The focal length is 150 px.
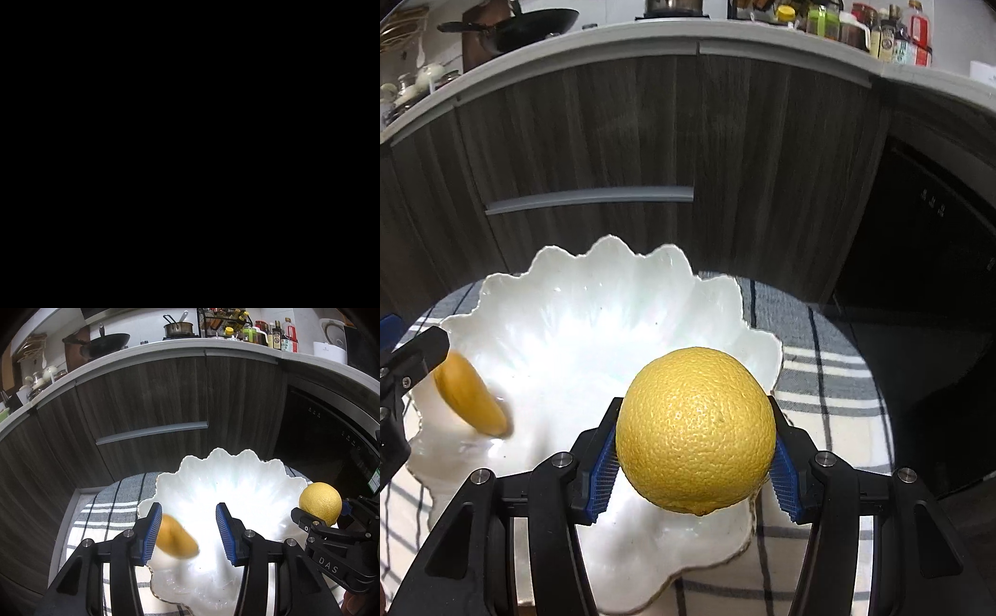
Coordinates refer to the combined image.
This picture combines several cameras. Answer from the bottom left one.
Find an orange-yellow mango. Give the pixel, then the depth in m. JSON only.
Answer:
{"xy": [177, 541], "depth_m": 0.157}

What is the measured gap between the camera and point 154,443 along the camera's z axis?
2.310 feet

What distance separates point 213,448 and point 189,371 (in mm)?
411

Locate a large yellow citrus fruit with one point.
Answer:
(319, 500)

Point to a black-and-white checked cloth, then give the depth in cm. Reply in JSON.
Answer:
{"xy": [107, 514], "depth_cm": 26.3}

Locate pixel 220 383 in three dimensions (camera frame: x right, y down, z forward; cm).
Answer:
(13.8, -36.8, 53.7)

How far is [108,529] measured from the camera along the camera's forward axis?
0.236 metres

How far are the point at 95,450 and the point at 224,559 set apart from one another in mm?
787

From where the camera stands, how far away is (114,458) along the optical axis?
2.410 feet

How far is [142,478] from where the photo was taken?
33.7 cm

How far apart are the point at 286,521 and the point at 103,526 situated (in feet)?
1.134

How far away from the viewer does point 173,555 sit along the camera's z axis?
17.1 centimetres

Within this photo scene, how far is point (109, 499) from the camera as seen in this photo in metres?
0.294

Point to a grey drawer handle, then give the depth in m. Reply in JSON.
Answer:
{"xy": [152, 432], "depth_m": 0.663}

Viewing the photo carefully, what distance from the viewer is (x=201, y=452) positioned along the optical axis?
77.3 centimetres

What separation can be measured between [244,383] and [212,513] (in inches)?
22.94

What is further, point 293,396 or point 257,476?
point 293,396

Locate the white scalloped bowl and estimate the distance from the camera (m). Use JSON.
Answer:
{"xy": [238, 474], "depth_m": 0.274}

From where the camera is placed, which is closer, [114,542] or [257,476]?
[114,542]

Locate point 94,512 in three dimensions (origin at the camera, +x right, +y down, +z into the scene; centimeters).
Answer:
(-20.8, 9.7, 26.6)

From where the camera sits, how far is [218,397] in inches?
22.90

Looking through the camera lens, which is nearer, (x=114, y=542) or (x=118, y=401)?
(x=114, y=542)
